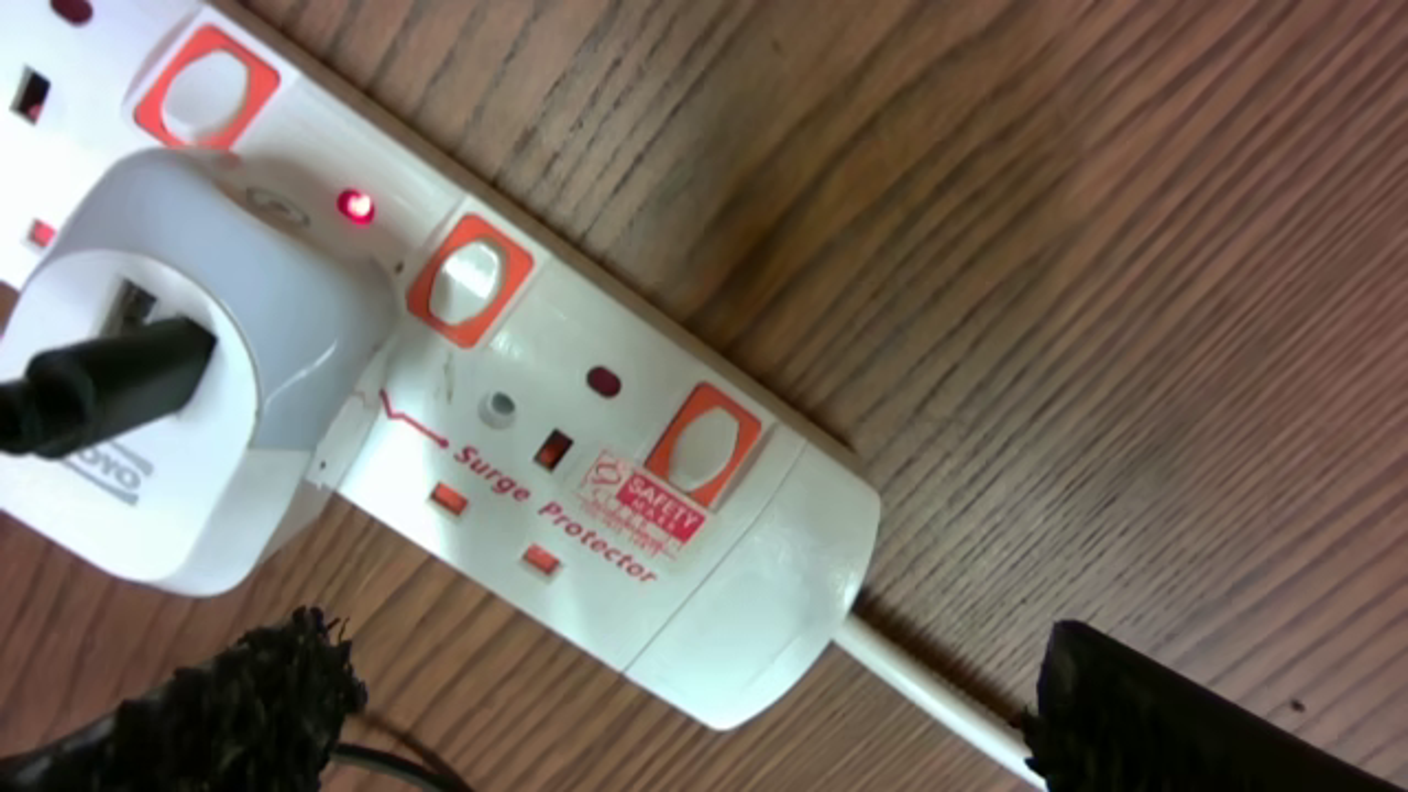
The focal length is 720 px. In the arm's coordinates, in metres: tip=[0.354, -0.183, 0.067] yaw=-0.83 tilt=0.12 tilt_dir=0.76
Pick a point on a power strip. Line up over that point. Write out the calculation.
Power strip: at (579, 458)
Going straight down, the gripper lands at: (699, 497)
Offset right in the image ≈ -0.024 m
Offset up in the image ≈ 0.008 m
Image right, in the arm's axes = (cos(yaw), sin(yaw)) = (cos(-0.83), sin(-0.83)) = (0.675, -0.738)
Image up, in the arm's axes = (-sin(yaw), cos(yaw)) = (0.738, 0.675)
Move = offset right × image right + offset up × image up = -0.024 × (0.675, -0.738) + 0.008 × (0.738, 0.675) = (-0.010, 0.023) m
Target = tip + move = (0.354, -0.183) + (-0.010, 0.023) = (0.344, -0.160) m
Length of the move = √((-0.010)² + 0.023²) = 0.025 m
Already lined up (within 0.02 m)? 0.025 ≥ 0.02, so no
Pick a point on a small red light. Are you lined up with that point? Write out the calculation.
Small red light: at (355, 201)
Going straight down, the gripper lands at: (699, 497)
Offset right in the image ≈ -0.063 m
Offset up in the image ≈ 0.056 m
Image right, in the arm's axes = (cos(yaw), sin(yaw)) = (cos(-0.83), sin(-0.83)) = (0.675, -0.738)
Image up, in the arm's axes = (-sin(yaw), cos(yaw)) = (0.738, 0.675)
Move = offset right × image right + offset up × image up = -0.063 × (0.675, -0.738) + 0.056 × (0.738, 0.675) = (-0.001, 0.084) m
Target = tip + move = (0.354, -0.183) + (-0.001, 0.084) = (0.353, -0.099) m
Length of the move = √((-0.001)² + 0.084²) = 0.084 m
Lined up (within 0.02 m)? 0.084 ≥ 0.02, so no
